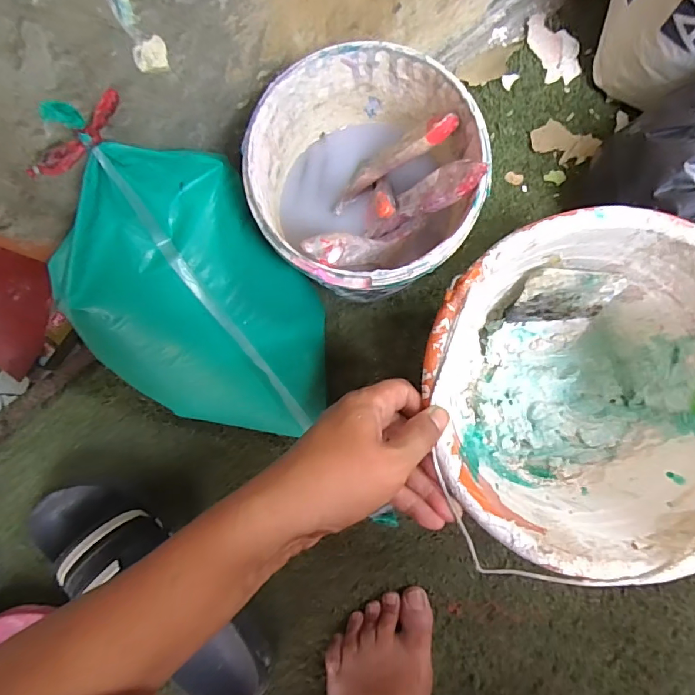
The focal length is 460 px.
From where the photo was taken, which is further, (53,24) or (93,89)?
(93,89)

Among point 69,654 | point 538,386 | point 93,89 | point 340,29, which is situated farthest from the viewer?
point 538,386

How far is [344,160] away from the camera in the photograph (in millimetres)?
404

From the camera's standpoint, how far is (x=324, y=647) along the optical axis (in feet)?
1.476

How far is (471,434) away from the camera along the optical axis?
432mm

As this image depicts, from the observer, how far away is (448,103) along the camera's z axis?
32.7cm

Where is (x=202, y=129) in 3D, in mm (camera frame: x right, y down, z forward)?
(-112, -169, 356)

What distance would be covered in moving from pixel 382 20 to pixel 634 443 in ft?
1.376

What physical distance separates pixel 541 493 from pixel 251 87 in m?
0.402

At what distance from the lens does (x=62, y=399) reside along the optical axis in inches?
18.54

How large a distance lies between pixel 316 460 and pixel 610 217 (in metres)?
0.252

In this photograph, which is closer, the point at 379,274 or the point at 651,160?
the point at 379,274

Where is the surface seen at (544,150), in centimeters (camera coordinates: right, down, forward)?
(19.9, -19.8, 46.6)

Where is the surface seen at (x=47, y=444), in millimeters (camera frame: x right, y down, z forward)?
(-307, 99, 472)

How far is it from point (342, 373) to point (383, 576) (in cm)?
20.2

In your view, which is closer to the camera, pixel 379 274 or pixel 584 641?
pixel 379 274

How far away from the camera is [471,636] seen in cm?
44.5

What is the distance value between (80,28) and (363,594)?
48.5 centimetres

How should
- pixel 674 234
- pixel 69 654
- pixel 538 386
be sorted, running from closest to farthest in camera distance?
pixel 69 654, pixel 674 234, pixel 538 386

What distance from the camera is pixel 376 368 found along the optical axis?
0.456 metres

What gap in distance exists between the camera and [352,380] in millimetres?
453

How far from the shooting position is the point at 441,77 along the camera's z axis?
316 millimetres

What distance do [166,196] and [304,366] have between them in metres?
0.177
